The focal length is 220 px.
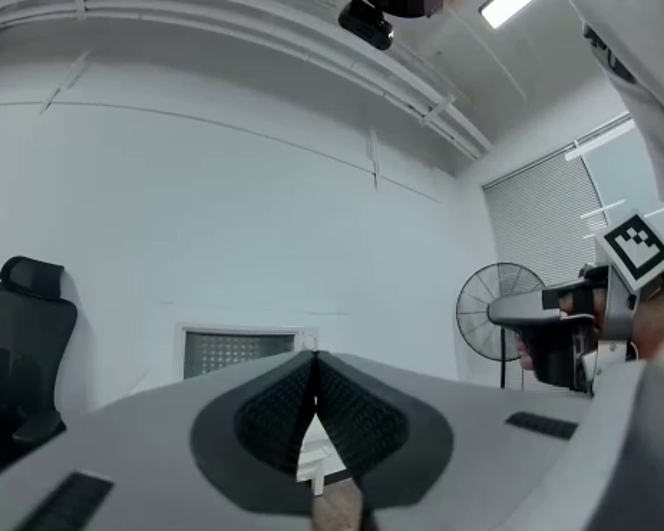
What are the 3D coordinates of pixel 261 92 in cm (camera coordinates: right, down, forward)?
(-49.9, -128.9, 126.7)

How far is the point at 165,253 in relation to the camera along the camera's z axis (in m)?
0.844

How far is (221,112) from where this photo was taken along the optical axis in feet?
3.567

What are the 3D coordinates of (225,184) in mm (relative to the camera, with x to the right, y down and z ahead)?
(-576, -442, 1041)

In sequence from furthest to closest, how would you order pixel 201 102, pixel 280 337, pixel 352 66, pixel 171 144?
pixel 352 66 → pixel 201 102 → pixel 171 144 → pixel 280 337

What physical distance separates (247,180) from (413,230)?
4.356 ft

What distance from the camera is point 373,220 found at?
1525 millimetres

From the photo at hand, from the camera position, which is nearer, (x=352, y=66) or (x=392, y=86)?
(x=352, y=66)

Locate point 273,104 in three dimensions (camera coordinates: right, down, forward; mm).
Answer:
(-409, -1182, 1294)

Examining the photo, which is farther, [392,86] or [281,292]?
[392,86]

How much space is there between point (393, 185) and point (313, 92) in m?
1.068

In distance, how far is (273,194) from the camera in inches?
46.26

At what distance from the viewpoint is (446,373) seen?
1657mm

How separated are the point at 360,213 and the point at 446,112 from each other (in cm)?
127.9

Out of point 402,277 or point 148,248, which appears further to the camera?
point 402,277

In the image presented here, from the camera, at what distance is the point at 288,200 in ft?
4.003

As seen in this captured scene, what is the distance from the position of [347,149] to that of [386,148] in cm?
48.7

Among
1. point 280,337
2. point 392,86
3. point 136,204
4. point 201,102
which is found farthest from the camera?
point 392,86

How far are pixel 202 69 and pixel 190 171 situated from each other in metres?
0.962

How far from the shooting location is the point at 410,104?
4.892ft

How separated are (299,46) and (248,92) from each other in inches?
19.14

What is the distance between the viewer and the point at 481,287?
1.663 metres

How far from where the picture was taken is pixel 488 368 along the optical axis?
2.008 m
